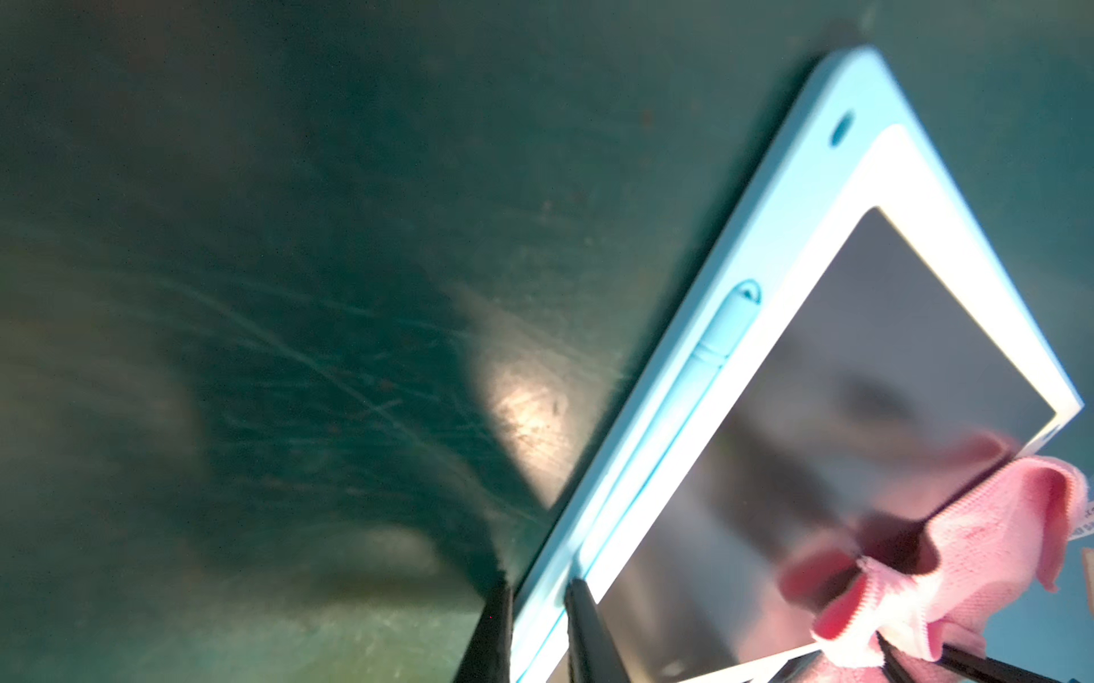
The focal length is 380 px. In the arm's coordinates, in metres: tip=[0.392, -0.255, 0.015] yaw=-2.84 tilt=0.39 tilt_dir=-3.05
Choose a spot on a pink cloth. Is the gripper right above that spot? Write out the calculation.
Pink cloth: at (963, 558)
Where the gripper would land: (543, 560)
Offset right in the picture ≈ 0.243 m
Offset up in the picture ≈ -0.114 m
Picture right, in the arm's axes = (cos(yaw), sin(yaw)) = (cos(-2.84), sin(-2.84)) = (-0.955, -0.297)
Picture up, in the arm's axes = (-sin(yaw), cos(yaw)) = (0.297, -0.955)
Move = offset right × picture right + offset up × picture up = 0.243 × (-0.955, -0.297) + (-0.114) × (0.297, -0.955) = (-0.266, 0.037) m
Target = tip + move = (0.392, -0.255) + (-0.266, 0.037) = (0.126, -0.218) m
Distance to move = √((-0.266)² + 0.037²) = 0.269 m
Lined up (within 0.02 m)? 0.269 ≥ 0.02, so no
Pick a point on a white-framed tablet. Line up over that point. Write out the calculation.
White-framed tablet: at (852, 233)
Where the gripper would land: (543, 560)
Offset right in the picture ≈ 0.062 m
Offset up in the picture ≈ 0.072 m
Picture right, in the arm's axes = (cos(yaw), sin(yaw)) = (cos(-2.84), sin(-2.84)) = (-0.955, -0.297)
Picture up, in the arm's axes = (-sin(yaw), cos(yaw)) = (0.297, -0.955)
Move = offset right × picture right + offset up × picture up = 0.062 × (-0.955, -0.297) + 0.072 × (0.297, -0.955) = (-0.038, -0.087) m
Target = tip + move = (0.392, -0.255) + (-0.038, -0.087) = (0.354, -0.342) m
Distance to move = √((-0.038)² + (-0.087)²) = 0.095 m
Lined up before the move (within 0.02 m)? 0.095 ≥ 0.02, so no
